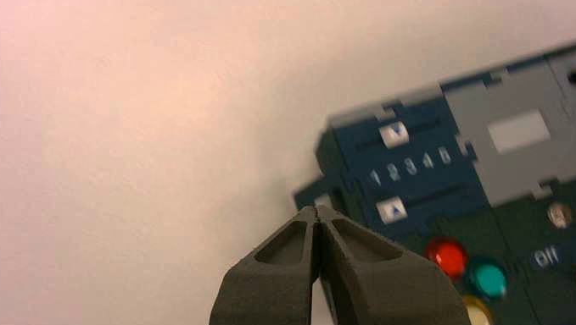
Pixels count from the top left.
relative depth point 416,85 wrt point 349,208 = 11.1 cm
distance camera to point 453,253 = 27.1 cm
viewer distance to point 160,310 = 35.6 cm
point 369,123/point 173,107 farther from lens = point 173,107
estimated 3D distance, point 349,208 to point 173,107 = 22.3 cm
